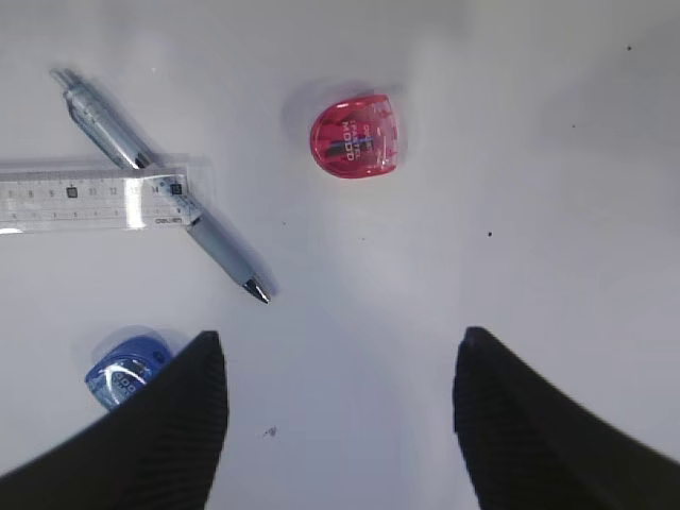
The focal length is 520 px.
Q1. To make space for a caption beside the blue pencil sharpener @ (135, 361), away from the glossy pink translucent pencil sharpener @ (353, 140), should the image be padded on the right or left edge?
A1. left

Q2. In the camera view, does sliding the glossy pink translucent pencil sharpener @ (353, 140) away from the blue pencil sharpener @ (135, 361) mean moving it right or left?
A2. right

